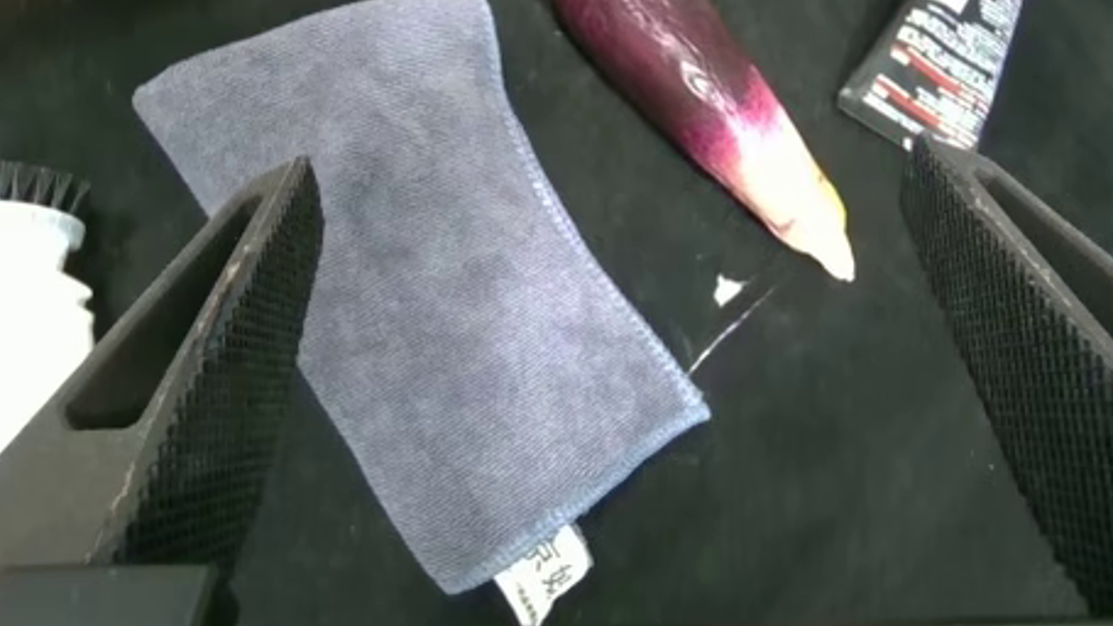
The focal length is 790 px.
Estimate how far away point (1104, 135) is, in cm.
40.4
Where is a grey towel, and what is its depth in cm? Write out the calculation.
Position in the image: (505, 390)
Edges: (291, 24), (590, 504)
Size in pixels = sqrt((590 - 291)^2 + (504 - 24)^2) = 566 px
Physical size ≈ 16.6 cm
Distance from the camera = focal length * physical size / size in pixels = 790 * 16.6 / 566 = 23.2 cm
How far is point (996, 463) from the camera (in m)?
0.32
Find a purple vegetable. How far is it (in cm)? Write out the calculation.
Position in the image: (637, 11)
Edges: (670, 136), (752, 67)
Size in pixels = sqrt((752 - 670)^2 + (136 - 67)^2) = 107 px
Physical size ≈ 3.9 cm
Distance from the camera = focal length * physical size / size in pixels = 790 * 3.9 / 107 = 28.8 cm
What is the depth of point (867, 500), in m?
0.29
